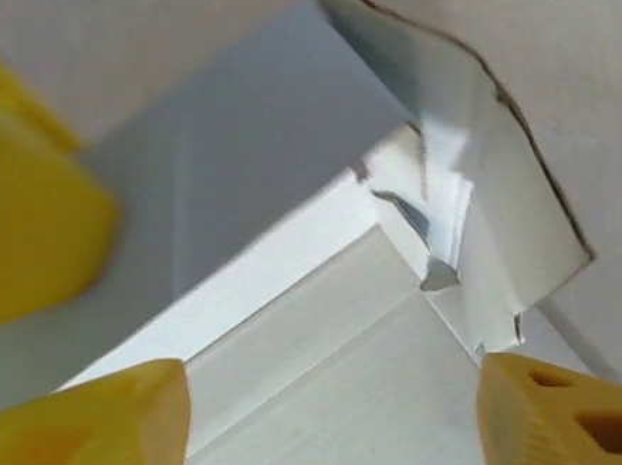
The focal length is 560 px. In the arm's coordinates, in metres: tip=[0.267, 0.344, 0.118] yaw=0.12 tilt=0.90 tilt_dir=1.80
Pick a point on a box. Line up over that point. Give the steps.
Box: at (350, 226)
Where the gripper would land: (373, 410)
Gap right in the picture ~ -0.005 m
Gap up in the picture ~ 0.059 m
Picture right, in the arm's axes = (cos(yaw), sin(yaw)) = (cos(0.12), sin(0.12)) = (0.993, 0.120)
Picture up, in the arm's axes = (-sin(yaw), cos(yaw)) = (-0.120, 0.993)
Move = gap right * picture right + gap up * picture up = -0.005 * (0.993, 0.120) + 0.059 * (-0.120, 0.993) = (-0.012, 0.058) m
Goal = tip + move = (0.267, 0.344) + (-0.012, 0.058) = (0.255, 0.402) m
Distance to move = sqrt((-0.012)**2 + 0.058**2) = 0.059 m
Lined up to begin with (within 0.02 m)? 0.059 >= 0.02, so no
